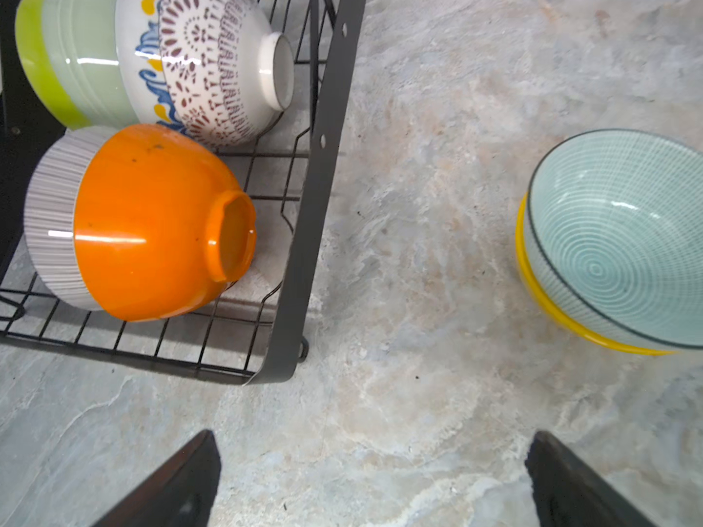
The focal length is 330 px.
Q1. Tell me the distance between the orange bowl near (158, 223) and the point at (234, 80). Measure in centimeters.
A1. 10.9 centimeters

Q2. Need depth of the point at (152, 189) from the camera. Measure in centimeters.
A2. 18.9 centimeters

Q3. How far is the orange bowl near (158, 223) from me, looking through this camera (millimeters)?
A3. 189 millimeters

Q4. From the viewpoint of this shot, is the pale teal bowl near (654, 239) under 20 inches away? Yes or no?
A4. Yes

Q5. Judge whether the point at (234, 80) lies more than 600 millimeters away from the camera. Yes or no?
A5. No

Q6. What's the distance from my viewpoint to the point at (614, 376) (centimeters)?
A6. 19.9 centimeters

